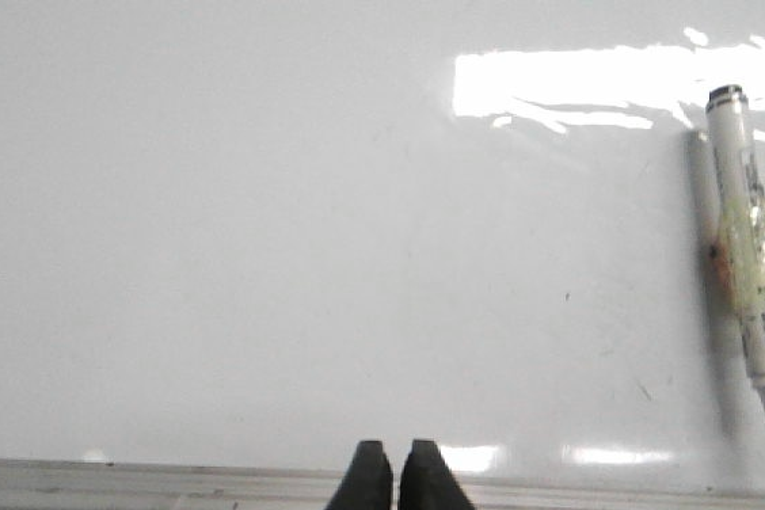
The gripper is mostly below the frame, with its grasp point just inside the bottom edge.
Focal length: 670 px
- Test item: indicate whether the whiteboard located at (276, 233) is located left or right of the gripper.
- left
- Along the approach direction, how far must the gripper still advance to reach the whiteboard? Round it.
- 6 inches
